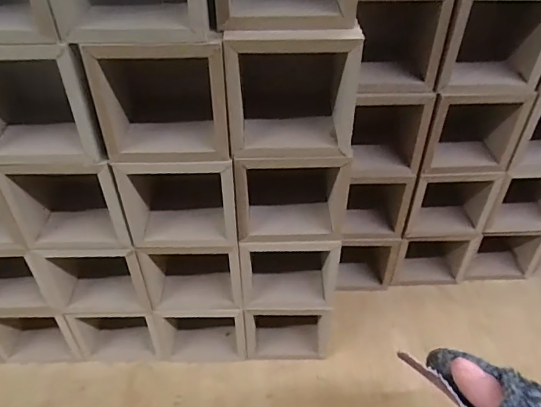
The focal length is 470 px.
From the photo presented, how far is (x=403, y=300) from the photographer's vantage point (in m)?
0.394

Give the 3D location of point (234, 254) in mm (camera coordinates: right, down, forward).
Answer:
(-22, 30, 282)

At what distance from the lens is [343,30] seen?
20.5cm

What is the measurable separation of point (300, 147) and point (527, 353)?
0.252 m

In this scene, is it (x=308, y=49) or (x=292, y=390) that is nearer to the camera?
(x=308, y=49)

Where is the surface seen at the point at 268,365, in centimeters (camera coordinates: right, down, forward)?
(-0.1, 12.0, 34.9)

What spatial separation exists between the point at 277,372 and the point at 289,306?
0.194ft

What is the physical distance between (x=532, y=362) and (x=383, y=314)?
0.364ft

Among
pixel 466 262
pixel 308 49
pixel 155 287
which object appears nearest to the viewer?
pixel 308 49

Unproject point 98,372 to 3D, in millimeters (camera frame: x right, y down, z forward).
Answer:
(-128, 125, 347)

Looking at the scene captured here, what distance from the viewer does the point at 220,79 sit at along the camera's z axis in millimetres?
211

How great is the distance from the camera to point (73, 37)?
197 mm

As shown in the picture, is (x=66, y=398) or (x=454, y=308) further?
(x=454, y=308)

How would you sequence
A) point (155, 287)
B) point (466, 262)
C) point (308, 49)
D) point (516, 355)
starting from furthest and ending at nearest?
point (466, 262) → point (516, 355) → point (155, 287) → point (308, 49)

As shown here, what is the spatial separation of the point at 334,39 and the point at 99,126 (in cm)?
11.7

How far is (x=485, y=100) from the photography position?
0.970 ft

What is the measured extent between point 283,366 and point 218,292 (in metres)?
0.078

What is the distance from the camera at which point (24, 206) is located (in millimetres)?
261

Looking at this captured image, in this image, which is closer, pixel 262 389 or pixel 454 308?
pixel 262 389

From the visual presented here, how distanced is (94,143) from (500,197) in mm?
281

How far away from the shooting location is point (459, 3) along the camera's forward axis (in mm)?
256

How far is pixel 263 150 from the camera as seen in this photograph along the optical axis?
0.238 m

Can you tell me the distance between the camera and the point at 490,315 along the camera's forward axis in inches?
14.74
